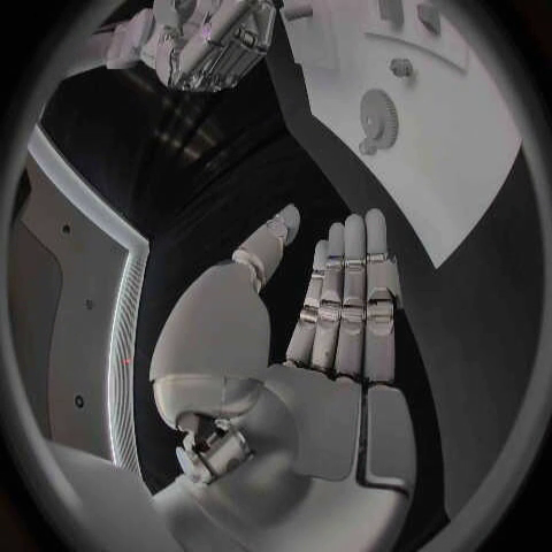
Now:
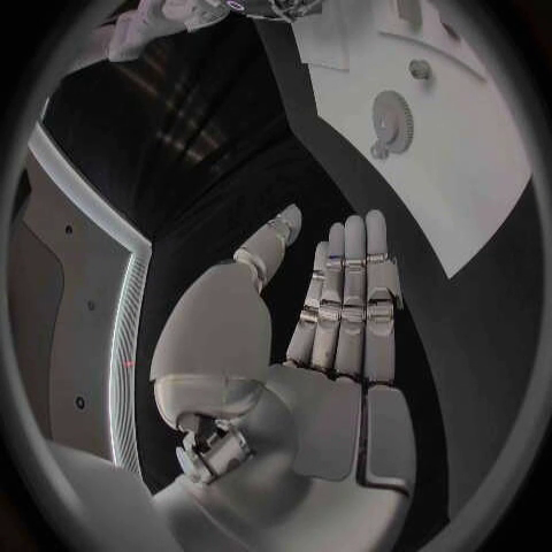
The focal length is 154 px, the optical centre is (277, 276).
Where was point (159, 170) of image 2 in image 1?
[156, 169]
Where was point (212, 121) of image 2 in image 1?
[209, 119]
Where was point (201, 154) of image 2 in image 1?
[199, 152]
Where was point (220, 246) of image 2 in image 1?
[217, 243]
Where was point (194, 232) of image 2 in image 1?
[192, 230]
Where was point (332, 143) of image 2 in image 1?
[325, 141]
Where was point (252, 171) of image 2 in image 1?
[249, 169]
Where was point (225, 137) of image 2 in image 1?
[222, 135]
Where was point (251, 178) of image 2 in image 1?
[248, 176]
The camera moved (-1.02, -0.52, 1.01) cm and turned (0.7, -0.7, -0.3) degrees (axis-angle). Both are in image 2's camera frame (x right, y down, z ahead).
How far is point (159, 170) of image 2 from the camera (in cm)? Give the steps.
In image 1: (156, 169)
Lens distortion: too large to triangulate
Depth ≈ 106.2 cm
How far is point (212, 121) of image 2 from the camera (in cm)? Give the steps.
In image 1: (209, 119)
Lens distortion: too large to triangulate
Depth ≈ 94.2 cm
